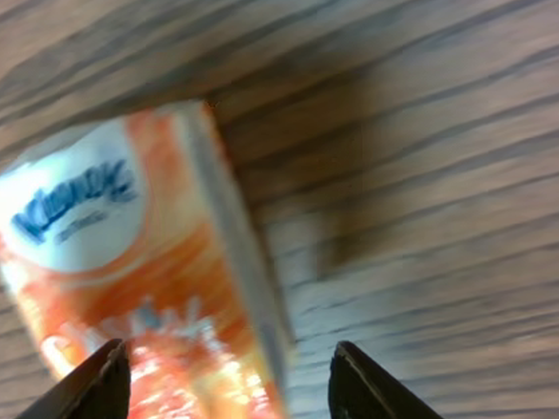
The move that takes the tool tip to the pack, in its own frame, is 18 millimeters left, 22 millimeters up and 4 millimeters forward.
